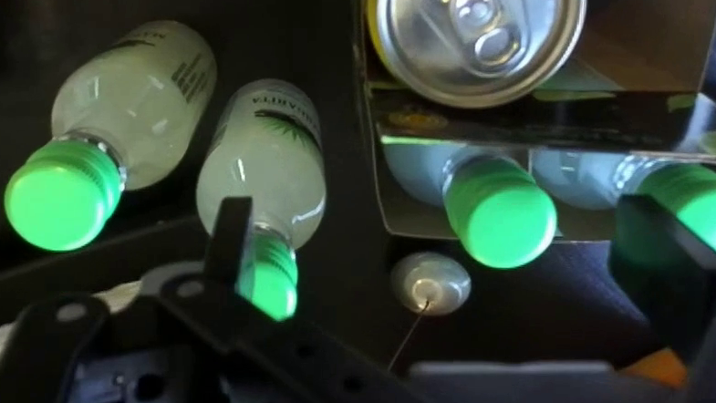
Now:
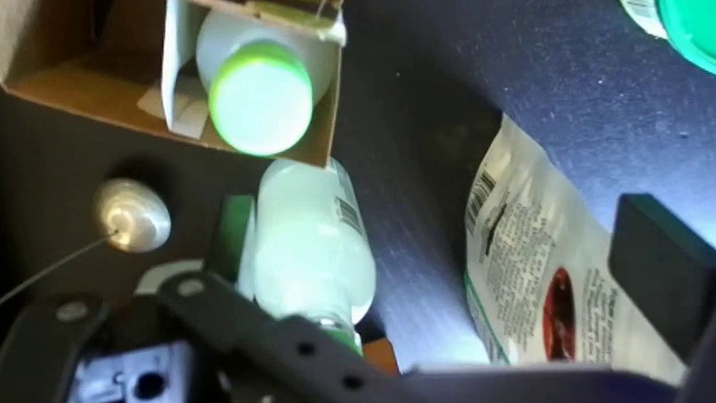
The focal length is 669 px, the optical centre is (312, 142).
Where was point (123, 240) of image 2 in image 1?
[429, 306]
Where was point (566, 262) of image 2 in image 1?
out of view
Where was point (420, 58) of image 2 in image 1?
hidden
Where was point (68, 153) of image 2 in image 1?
[356, 236]
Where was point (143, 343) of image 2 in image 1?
on the gripper
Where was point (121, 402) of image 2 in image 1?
on the gripper
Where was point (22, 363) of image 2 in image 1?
on the gripper
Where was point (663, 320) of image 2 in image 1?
on the gripper
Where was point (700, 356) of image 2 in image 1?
on the gripper
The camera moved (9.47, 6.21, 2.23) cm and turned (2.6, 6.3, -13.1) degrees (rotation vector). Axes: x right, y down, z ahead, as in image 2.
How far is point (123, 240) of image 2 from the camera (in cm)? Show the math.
Same point in image 1: (429, 306)
Lens distortion: small
Corrected for the turn = (429, 306) rotated by (-2.6, -6.3, 13.1) degrees = (312, 351)
Disparity in x = 312 - 123 = 189 px
Pixels from centre = 312 - 312 = 0 px
Depth = (focal length * move right - pixels from centre * move ahead) / disparity = (669 * 9.47 - 0 * 2.23) / 189 = (6335.43 - 0) / 189 = 6335.43 / 189 = 33.5 cm
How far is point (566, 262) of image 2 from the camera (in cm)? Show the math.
Same point in image 1: out of view, so can't triangulate
Estimated depth: about 22.7 cm
